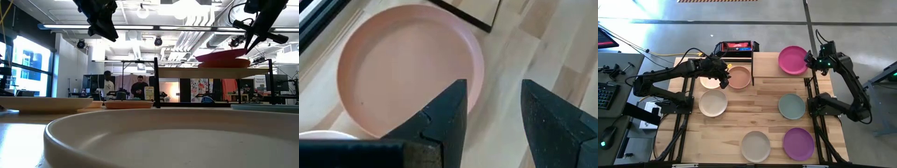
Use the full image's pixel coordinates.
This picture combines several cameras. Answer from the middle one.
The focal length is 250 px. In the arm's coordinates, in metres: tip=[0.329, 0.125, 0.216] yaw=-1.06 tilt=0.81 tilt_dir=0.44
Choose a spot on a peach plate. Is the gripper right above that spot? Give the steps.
Peach plate: pixel (407, 68)
Spot straight below the gripper: (469, 143)
Error right in the image ≈ -0.086 m
Error up in the image ≈ 0.095 m
Image right, in the arm's axes = (cos(yaw), sin(yaw)) = (cos(-1.06), sin(-1.06)) = (0.489, -0.872)
Image up, in the arm's axes = (-sin(yaw), cos(yaw)) = (0.872, 0.489)
Move = error right × image right + error up × image up = -0.086 × (0.489, -0.872) + 0.095 × (0.872, 0.489) = (0.041, 0.121) m
New position = tip + move = (0.329, 0.125) + (0.041, 0.121) = (0.370, 0.246) m
Length of the move = √(0.041² + 0.121²) = 0.128 m
Lined up (within 0.02 m)? 0.128 ≥ 0.02, so no
